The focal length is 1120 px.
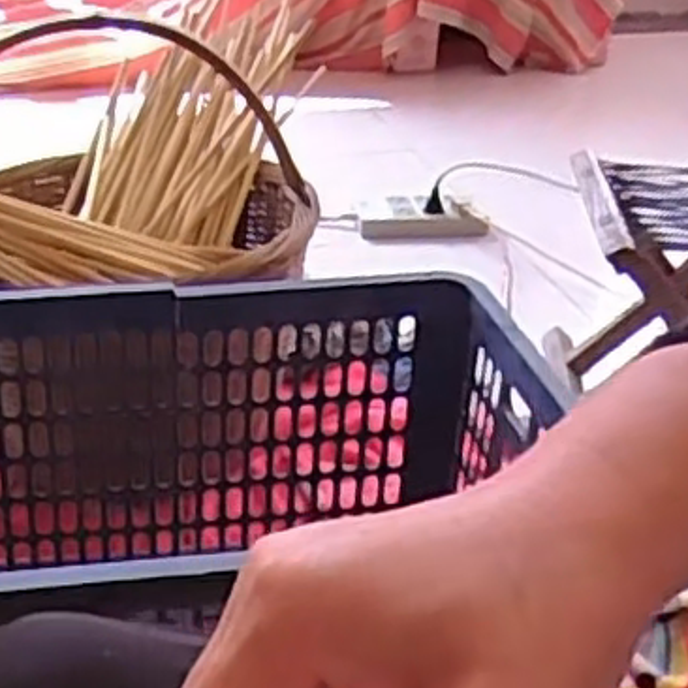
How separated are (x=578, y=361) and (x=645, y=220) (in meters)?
0.23

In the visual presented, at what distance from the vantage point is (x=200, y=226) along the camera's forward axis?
1127mm

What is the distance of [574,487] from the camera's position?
0.27m

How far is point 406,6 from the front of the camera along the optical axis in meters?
2.27

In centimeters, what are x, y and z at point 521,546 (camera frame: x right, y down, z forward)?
(3.8, 4.3, 24.8)

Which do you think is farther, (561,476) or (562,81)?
(562,81)

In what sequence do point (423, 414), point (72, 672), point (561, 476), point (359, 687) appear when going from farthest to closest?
point (423, 414), point (72, 672), point (561, 476), point (359, 687)

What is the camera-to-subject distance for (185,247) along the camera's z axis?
1103 mm

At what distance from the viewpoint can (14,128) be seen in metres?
2.13

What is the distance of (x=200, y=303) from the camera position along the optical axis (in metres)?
0.86

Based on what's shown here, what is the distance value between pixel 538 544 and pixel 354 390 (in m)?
0.70

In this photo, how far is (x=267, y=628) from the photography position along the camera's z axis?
241 mm

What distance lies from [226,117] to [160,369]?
43.8 cm

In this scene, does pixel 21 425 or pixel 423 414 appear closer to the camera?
pixel 21 425

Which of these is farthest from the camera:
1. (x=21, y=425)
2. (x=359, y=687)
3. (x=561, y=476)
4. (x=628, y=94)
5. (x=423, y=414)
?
(x=628, y=94)

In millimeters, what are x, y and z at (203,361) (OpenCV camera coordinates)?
(-111, 14, 887)

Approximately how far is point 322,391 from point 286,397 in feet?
0.10

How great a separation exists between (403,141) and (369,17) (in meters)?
0.48

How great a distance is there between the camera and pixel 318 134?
1.90 meters

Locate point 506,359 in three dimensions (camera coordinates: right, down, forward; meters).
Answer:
(0.116, 0.011, 0.824)

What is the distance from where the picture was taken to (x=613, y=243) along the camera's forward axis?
1.11 m

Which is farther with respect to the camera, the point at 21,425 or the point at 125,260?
the point at 125,260

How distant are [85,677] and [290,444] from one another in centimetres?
59.8
